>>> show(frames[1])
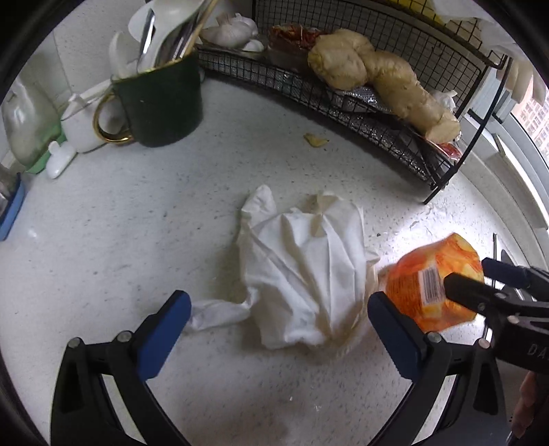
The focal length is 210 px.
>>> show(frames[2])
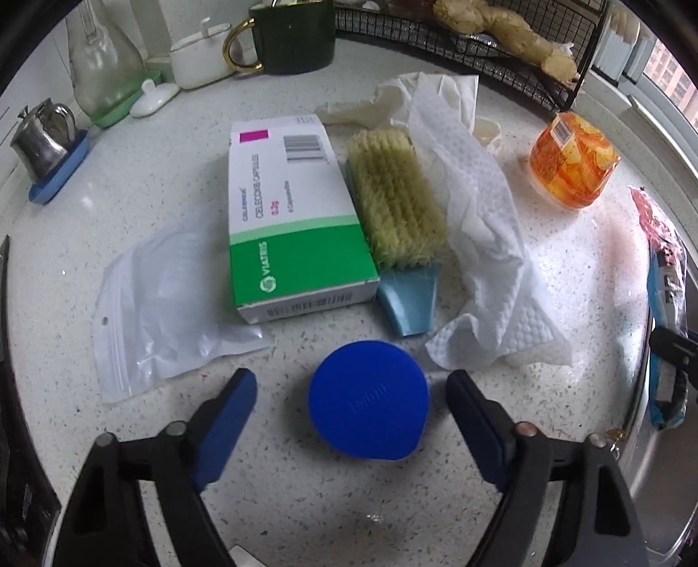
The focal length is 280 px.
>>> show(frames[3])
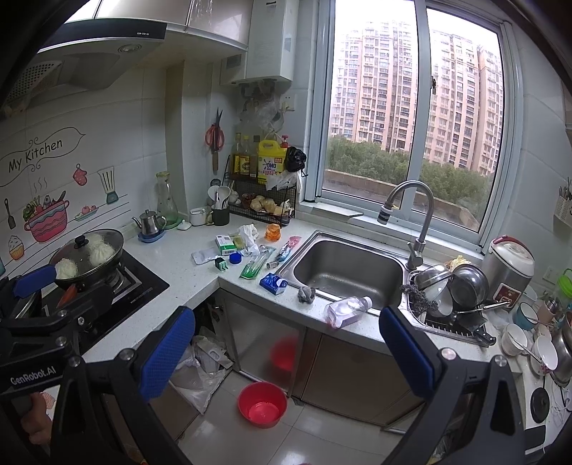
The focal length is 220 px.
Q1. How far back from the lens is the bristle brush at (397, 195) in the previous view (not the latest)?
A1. 11.4 centimeters, roughly.

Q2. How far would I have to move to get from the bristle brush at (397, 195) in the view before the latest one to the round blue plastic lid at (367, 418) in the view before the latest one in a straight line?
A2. That's roughly 8.9 centimeters.

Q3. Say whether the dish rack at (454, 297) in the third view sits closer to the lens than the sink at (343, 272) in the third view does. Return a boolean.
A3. true

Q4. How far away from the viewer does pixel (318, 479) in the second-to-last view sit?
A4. 8.9 centimeters from the camera.

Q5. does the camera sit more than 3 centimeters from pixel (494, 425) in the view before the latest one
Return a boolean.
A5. true

